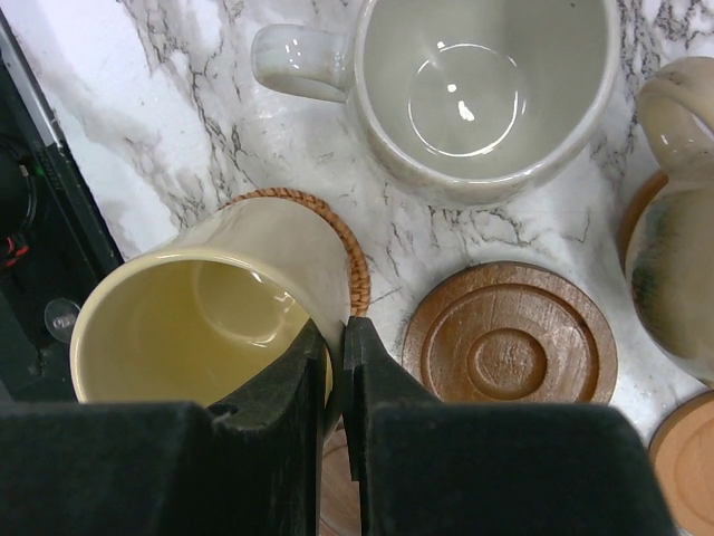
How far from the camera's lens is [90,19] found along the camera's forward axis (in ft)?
0.812

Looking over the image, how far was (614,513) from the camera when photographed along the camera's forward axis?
0.030 m

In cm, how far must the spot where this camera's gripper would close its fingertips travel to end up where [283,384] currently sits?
6.3

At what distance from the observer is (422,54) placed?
0.676 feet

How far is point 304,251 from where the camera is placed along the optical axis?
149 millimetres

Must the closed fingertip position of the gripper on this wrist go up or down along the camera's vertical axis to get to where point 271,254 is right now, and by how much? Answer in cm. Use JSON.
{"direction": "up", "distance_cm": 2.3}

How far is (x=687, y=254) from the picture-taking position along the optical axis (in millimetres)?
145

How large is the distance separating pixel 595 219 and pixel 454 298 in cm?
8.0

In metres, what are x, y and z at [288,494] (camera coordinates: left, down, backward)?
(0.010, 0.030, -0.059)

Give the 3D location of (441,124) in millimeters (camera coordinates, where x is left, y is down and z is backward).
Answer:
(-40, -71, -215)

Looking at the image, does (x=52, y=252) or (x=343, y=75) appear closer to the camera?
(x=343, y=75)

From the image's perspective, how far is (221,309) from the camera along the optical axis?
0.187 meters

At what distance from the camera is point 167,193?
0.258 m

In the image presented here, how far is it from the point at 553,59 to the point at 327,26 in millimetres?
119

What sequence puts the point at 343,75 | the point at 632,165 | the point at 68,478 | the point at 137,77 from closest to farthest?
the point at 68,478 < the point at 343,75 < the point at 632,165 < the point at 137,77

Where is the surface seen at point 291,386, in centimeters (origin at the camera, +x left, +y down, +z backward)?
(1.3, 2.3, -8.5)

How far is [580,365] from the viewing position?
224 millimetres

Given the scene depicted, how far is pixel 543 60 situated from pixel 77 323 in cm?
18.9

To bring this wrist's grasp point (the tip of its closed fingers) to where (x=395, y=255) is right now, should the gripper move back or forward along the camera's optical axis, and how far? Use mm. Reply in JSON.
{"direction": "forward", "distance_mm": 91}

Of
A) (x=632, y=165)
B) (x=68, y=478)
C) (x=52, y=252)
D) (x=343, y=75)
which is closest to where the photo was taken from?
(x=68, y=478)

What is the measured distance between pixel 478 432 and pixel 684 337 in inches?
6.21

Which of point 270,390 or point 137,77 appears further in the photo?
point 137,77

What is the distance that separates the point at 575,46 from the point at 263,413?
0.147 metres

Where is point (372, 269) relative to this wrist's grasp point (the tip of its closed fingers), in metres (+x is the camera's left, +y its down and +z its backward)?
(-0.014, -0.018, -0.095)

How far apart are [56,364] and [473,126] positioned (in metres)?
0.301

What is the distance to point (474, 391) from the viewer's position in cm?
23.8
